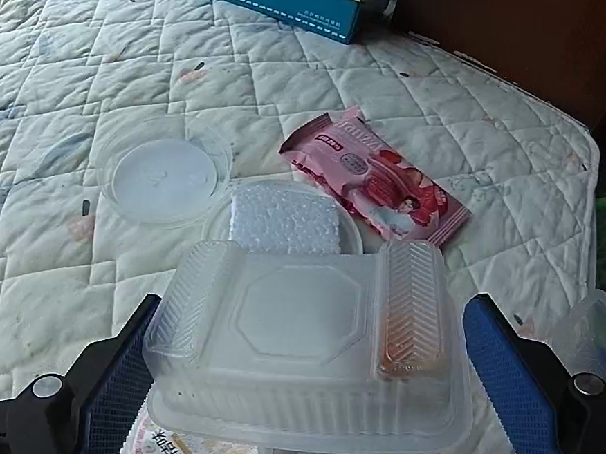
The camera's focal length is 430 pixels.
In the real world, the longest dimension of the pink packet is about 13.3 cm.
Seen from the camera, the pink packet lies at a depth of 28.8 cm.
